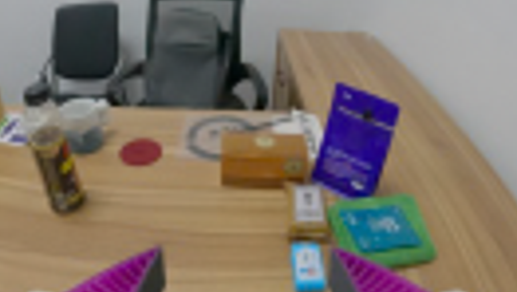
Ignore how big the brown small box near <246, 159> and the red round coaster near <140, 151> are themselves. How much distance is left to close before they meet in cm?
14.8 cm

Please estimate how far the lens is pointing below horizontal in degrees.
36 deg

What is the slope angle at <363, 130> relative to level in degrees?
78 deg

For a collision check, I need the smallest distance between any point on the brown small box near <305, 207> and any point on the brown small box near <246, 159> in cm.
2.2 cm

